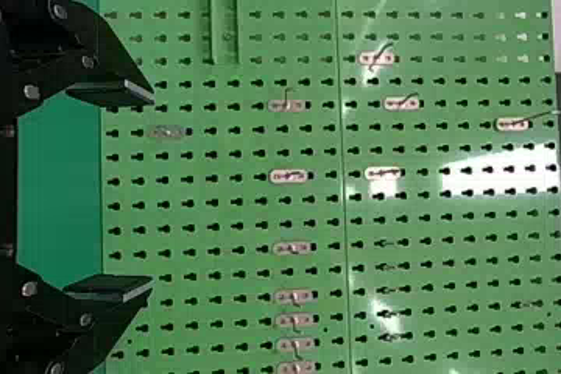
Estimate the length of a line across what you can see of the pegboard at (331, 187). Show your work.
True span ≈ 111.5 cm
Endpoints: (103, 187), (560, 187)
Span in pixels = 560 − 103 = 457 px
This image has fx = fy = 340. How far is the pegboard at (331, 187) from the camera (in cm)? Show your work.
Distance from the camera = focal length × true span / span in pixels = 340 × 111.5 / 457 = 83.0 cm
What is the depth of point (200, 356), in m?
0.77
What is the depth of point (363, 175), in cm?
80.9
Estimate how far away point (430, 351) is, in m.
0.79
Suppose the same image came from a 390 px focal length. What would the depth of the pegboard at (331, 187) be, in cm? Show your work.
Distance from the camera = focal length × true span / span in pixels = 390 × 111.5 / 457 = 95.2 cm
